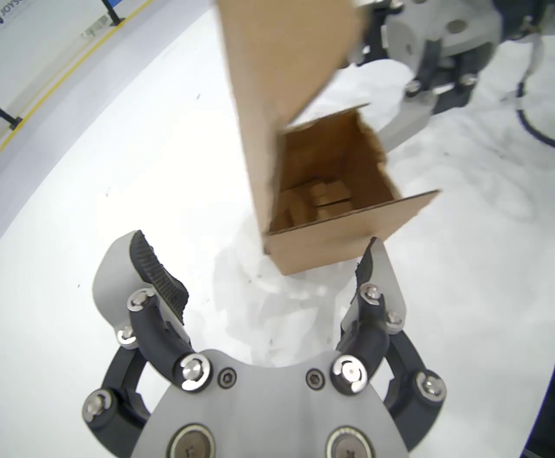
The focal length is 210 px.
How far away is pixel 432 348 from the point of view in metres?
0.150

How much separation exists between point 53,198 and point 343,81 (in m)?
0.412

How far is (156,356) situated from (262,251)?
0.457 ft

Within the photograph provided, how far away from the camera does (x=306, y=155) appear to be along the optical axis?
0.171 meters

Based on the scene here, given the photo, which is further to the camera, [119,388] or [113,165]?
[113,165]

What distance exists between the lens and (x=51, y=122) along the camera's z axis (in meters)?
1.507

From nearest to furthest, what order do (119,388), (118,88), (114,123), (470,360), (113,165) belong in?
(119,388) → (470,360) → (113,165) → (114,123) → (118,88)

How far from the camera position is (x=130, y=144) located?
0.272 meters

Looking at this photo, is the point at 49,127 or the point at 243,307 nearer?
the point at 243,307

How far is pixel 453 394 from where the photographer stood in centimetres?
13.7

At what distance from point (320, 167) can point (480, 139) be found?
17.6 cm

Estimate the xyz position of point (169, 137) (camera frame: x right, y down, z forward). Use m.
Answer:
(-0.129, -0.124, 0.264)

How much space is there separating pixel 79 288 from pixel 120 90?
6.289ft

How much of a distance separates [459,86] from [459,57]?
0.020 meters

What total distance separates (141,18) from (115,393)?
300.6 centimetres

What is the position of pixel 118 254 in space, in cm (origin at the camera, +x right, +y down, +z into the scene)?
(-6.3, 0.9, 8.4)

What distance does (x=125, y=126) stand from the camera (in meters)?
0.286

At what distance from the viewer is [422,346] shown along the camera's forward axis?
0.496 ft

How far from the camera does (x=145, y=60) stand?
5.040 feet

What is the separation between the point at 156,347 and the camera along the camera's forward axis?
0.208ft

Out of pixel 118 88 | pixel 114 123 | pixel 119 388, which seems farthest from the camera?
pixel 118 88

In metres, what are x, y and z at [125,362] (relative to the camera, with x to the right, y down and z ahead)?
(-0.052, 0.047, 0.071)

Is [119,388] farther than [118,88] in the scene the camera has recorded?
No
